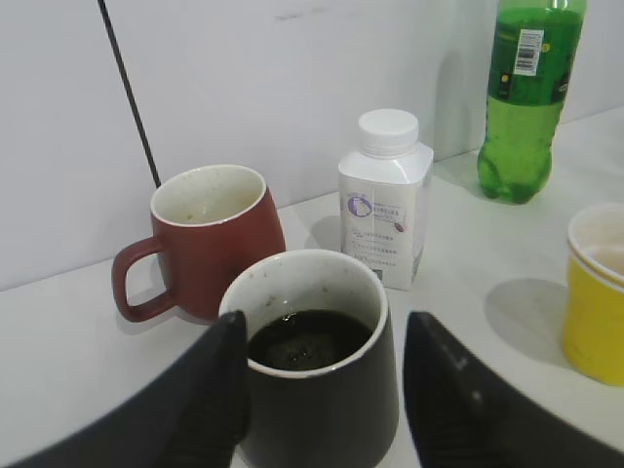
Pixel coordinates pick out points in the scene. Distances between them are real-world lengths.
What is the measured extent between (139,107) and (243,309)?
19.4 cm

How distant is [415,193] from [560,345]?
0.128 metres

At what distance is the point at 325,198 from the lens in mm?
459

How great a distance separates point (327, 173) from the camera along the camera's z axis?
0.455 metres

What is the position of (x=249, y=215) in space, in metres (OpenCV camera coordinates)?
(-0.040, 0.000, 0.304)

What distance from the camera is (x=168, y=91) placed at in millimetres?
361

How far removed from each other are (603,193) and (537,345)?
203 millimetres

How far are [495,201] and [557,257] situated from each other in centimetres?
8.3

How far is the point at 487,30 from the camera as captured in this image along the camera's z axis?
17.64 inches

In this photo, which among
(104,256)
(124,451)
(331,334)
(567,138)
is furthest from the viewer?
(567,138)

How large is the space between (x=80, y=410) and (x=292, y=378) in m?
0.166

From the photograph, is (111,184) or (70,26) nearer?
(70,26)

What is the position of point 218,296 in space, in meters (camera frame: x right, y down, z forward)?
(-0.062, 0.054, 0.318)

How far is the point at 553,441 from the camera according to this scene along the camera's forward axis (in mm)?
67

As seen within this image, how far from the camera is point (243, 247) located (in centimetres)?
30.7

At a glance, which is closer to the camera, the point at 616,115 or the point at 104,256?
the point at 104,256

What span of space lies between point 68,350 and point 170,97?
7.58 inches

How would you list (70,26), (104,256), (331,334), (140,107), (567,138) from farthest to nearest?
(567,138)
(104,256)
(140,107)
(70,26)
(331,334)

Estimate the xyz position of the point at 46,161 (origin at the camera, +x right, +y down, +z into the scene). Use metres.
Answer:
(-0.193, -0.040, 0.351)

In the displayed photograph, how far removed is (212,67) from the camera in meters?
0.365

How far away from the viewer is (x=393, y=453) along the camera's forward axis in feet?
0.819

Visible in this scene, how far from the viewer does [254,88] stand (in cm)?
38.6

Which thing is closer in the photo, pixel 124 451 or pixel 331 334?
pixel 124 451
